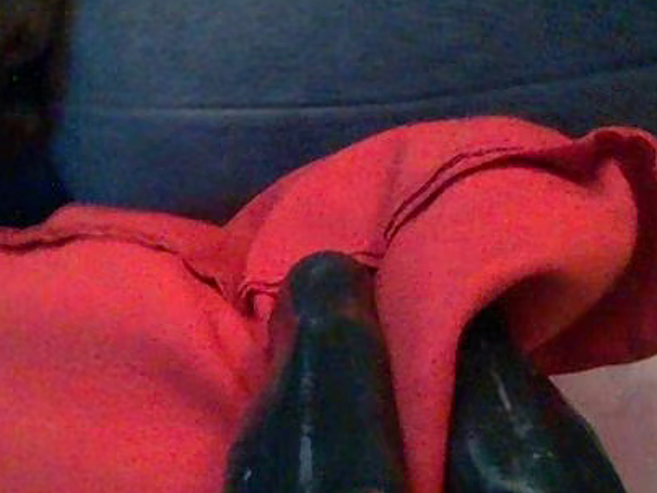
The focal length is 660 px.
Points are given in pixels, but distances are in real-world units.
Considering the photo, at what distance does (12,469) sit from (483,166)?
0.083 m

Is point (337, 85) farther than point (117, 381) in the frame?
Yes

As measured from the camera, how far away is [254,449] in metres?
0.060

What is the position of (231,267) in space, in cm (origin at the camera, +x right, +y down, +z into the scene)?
(-1.8, 0.4, 12.3)

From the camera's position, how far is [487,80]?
178 millimetres

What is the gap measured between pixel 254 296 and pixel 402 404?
0.049 meters

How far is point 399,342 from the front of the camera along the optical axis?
0.070m

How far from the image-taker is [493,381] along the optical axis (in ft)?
0.204

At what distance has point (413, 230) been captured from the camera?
8.4 centimetres

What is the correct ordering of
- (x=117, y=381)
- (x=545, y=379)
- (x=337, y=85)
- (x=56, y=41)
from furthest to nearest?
1. (x=56, y=41)
2. (x=337, y=85)
3. (x=117, y=381)
4. (x=545, y=379)

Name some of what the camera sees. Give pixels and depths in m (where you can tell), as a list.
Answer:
- grey sofa [456,52]
- red pillow [17,443]: 0.100 m

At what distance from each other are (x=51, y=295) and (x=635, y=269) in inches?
3.73

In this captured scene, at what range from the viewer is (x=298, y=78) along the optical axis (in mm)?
195

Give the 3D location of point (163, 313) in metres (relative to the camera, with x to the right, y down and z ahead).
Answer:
(-0.027, 0.011, 0.107)

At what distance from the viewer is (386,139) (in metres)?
0.124

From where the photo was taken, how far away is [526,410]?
0.196 ft

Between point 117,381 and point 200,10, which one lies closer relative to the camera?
point 117,381

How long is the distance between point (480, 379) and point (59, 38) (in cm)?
22.1
